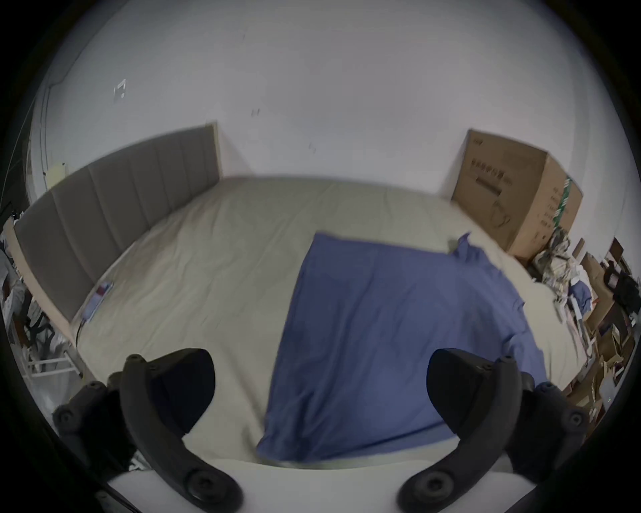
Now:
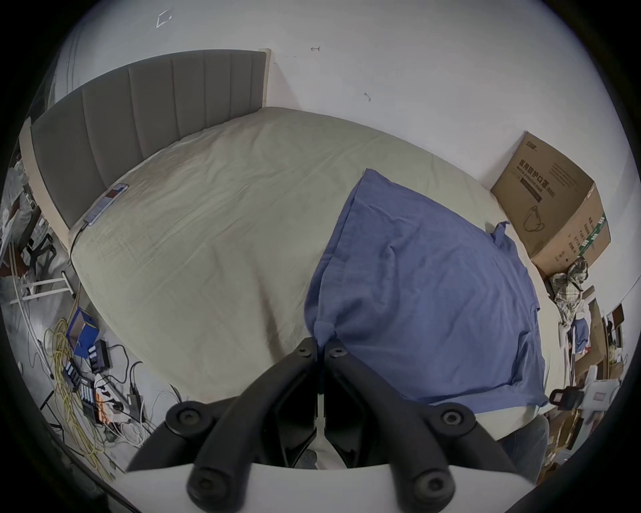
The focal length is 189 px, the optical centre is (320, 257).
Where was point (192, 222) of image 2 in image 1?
[173, 322]
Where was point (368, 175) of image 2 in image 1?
[317, 240]
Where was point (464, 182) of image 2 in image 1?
[421, 203]
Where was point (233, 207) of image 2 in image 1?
[203, 303]
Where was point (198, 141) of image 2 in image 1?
[165, 230]
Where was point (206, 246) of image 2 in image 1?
[188, 342]
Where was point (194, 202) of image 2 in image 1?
[171, 302]
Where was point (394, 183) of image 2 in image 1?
[344, 238]
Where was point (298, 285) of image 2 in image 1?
[264, 365]
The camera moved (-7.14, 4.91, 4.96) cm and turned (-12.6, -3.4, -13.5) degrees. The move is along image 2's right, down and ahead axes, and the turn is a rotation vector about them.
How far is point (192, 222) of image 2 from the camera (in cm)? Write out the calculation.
In image 1: (173, 322)
Lens distortion: too large to triangulate
Depth by eye ≈ 26.1 cm
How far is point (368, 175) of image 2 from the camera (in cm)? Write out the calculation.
In image 1: (317, 240)
Lens distortion: too large to triangulate
Depth by eye ≈ 43.9 cm
